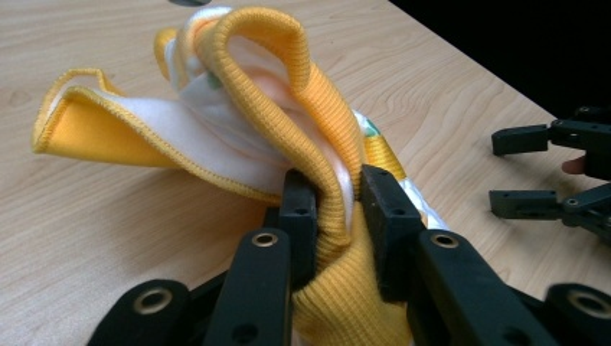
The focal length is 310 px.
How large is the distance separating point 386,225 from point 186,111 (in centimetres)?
7.7

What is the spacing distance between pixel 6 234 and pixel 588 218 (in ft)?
1.068

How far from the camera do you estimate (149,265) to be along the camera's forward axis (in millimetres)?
161

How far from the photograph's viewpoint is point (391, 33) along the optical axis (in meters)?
0.372

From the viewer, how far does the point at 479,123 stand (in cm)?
30.4

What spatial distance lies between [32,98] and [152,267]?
147mm

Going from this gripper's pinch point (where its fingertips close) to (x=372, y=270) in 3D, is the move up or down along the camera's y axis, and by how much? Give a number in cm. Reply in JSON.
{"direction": "down", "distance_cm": 1.8}

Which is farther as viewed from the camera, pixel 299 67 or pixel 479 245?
pixel 479 245

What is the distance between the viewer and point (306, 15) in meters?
0.352

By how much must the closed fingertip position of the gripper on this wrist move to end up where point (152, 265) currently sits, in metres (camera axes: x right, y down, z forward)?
(-0.089, 0.041, 0.048)

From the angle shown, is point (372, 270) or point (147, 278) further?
point (147, 278)

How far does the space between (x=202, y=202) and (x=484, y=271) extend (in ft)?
0.529

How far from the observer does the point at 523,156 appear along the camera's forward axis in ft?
0.954

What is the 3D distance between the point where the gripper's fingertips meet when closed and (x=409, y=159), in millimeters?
158

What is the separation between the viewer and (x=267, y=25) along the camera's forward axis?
0.088 meters

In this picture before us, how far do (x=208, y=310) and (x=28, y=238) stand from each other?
0.149 m

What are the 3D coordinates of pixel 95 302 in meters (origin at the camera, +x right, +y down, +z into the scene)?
(-0.099, 0.061, 0.147)

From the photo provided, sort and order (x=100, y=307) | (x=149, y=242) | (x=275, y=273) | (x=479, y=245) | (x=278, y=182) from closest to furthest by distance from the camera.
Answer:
(x=275, y=273) → (x=278, y=182) → (x=100, y=307) → (x=149, y=242) → (x=479, y=245)

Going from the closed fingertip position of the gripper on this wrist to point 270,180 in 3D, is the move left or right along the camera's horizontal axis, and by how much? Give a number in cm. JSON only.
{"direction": "left", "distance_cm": 2.3}

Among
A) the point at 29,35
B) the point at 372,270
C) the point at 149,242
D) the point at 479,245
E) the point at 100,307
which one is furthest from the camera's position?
the point at 29,35

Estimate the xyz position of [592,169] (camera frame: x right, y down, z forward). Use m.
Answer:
(0.226, -0.003, 0.245)

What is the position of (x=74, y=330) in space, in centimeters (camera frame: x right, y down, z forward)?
(-10.3, 7.0, 13.9)

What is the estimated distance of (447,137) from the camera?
28.0 centimetres

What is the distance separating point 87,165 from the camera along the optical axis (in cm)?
18.6

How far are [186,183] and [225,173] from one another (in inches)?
3.79

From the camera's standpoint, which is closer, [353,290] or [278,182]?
[353,290]

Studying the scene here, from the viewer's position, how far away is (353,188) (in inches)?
4.30
